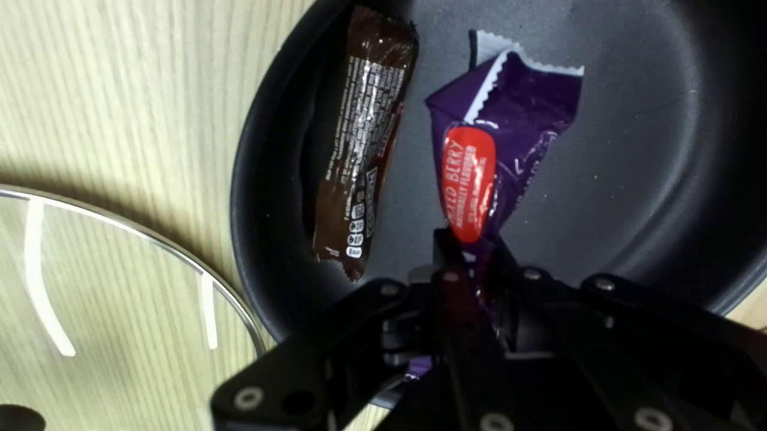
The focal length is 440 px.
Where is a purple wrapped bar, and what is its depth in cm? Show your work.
Location: (509, 113)
Opposite edges: (429, 114), (532, 175)
Span in pixels = sqrt((532 - 429)^2 + (175 - 114)^2) = 120 px
Real span: about 3.8 cm
Distance = focal length * real span / span in pixels = 440 * 3.8 / 120 = 13.9 cm
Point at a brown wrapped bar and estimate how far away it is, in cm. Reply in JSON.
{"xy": [363, 149], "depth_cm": 19.9}
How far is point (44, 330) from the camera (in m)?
0.285
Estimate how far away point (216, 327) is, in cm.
30.2
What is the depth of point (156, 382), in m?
0.327
